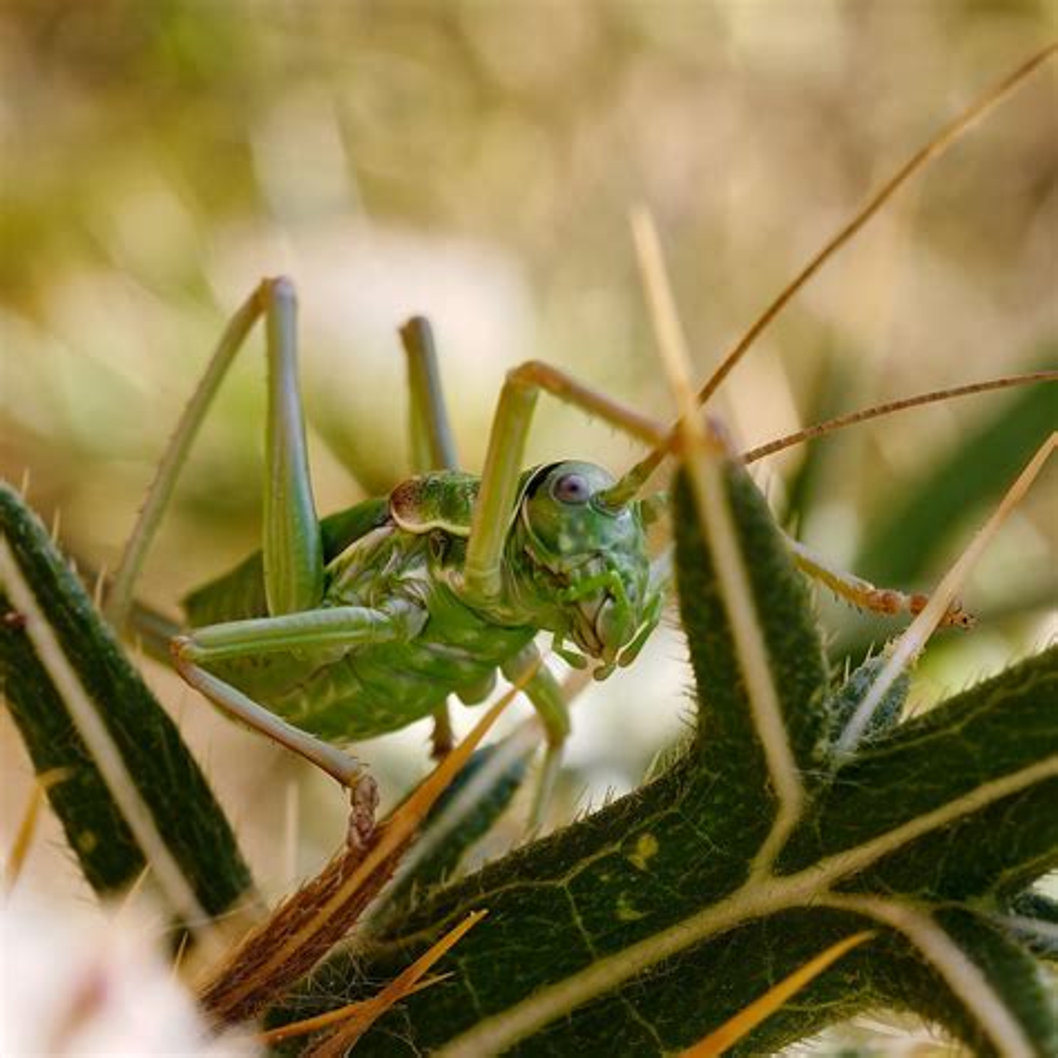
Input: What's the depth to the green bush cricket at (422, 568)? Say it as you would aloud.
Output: twelve centimetres
